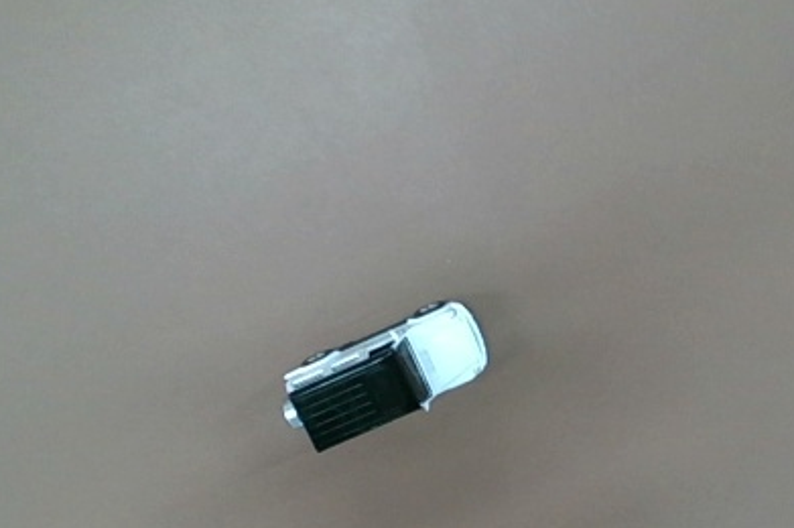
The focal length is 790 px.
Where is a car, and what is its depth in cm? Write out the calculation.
Location: (348, 390)
Edges: (285, 418), (482, 333)
Span in pixels = sqrt((482 - 285)**2 + (418 - 333)**2) = 215 px
True span ~ 13.4 cm
Depth = focal length * true span / span in pixels = 790 * 13.4 / 215 = 49.2 cm
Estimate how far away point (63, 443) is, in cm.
51.8
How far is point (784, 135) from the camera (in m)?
0.497
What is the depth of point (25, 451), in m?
0.518
